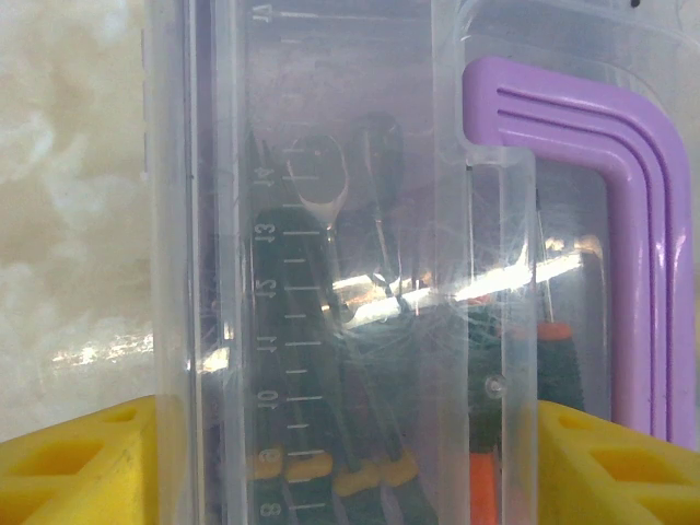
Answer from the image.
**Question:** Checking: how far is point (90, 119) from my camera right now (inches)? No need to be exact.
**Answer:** 7in.

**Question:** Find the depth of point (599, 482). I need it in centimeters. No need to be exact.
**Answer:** 7cm.

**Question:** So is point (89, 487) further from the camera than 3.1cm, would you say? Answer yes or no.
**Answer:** Yes.

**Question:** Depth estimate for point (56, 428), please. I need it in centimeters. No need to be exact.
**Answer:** 8cm.

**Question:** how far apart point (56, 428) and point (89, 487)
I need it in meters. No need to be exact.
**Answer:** 0.02m.

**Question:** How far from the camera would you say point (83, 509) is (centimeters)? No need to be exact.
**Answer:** 6cm.

